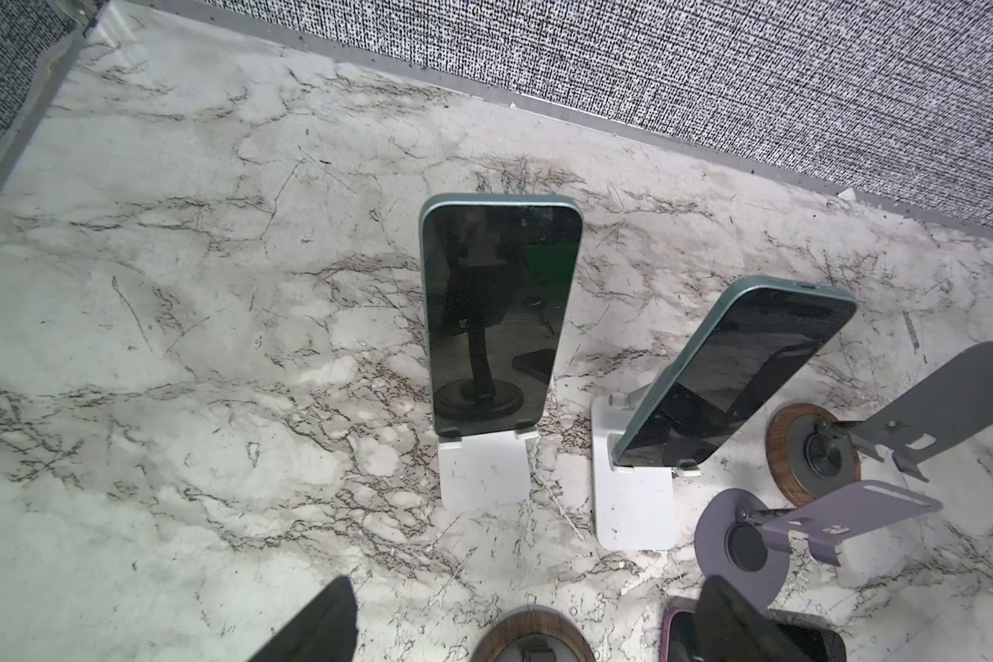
Query: Is the gripper to the left of the bare phone stand at <991, 380> in the image?
(1) No
(2) Yes
Result: (2) Yes
Query: How much more forward travel do the fingers need to be level with the white stand at <485, 475>?
(1) 2 inches
(2) 1 inch
(3) 4 inches
(4) 7 inches
Result: (4) 7 inches
Query: Forward distance along the tool axis, fingertips to the bare phone stand at <991, 380>?
(1) 3 inches
(2) 2 inches
(3) 6 inches
Result: (3) 6 inches
Query: Could you work out how far sideways the hand needs to shift to line up with the white stand at <485, 475>?
(1) right by 1 inch
(2) left by 1 inch
Result: (2) left by 1 inch
